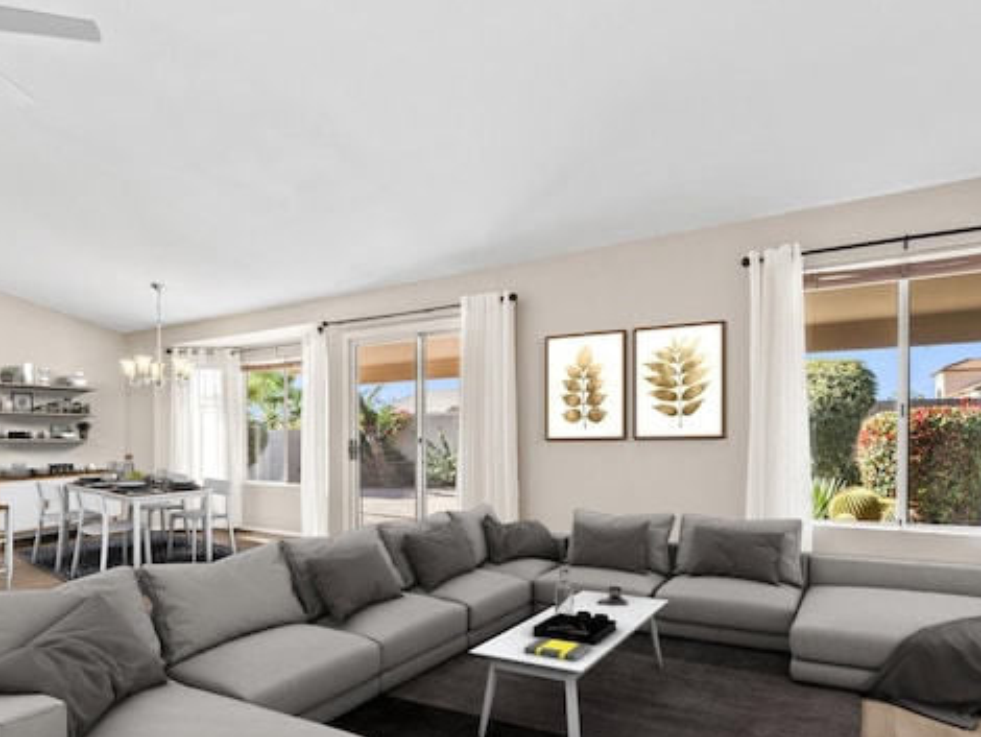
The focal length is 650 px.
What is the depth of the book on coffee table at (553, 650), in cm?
268.4
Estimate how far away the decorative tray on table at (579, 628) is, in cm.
295.7
